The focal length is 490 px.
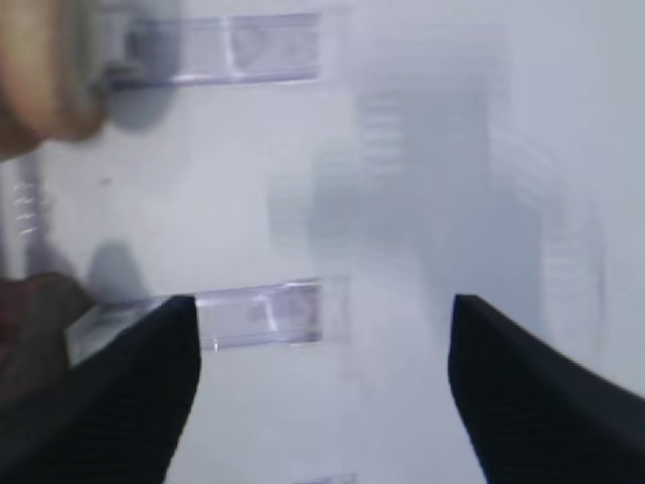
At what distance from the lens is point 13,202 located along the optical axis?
0.891 feet

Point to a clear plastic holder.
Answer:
(256,313)

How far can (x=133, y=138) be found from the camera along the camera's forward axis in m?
0.267

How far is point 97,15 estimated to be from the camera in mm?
225

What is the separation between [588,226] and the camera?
11.14 inches

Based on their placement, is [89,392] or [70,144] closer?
[89,392]

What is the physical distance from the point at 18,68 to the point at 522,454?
20.2cm

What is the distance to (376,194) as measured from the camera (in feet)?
0.906

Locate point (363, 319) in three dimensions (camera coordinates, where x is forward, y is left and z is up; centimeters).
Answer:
(28.9, -2.2, -5.4)

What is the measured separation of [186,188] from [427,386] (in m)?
0.183

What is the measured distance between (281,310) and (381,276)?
0.200 feet

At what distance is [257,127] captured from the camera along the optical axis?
26.8 centimetres

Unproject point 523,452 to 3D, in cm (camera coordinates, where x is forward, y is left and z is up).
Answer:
(8.3, -3.3, -3.8)

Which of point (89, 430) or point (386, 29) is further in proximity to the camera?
point (386, 29)

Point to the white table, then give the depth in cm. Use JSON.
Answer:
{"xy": [403, 151], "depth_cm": 27.3}

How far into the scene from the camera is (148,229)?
0.904 feet

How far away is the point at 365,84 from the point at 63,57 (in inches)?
5.64

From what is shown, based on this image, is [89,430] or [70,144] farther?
[70,144]

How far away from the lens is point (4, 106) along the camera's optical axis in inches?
7.89
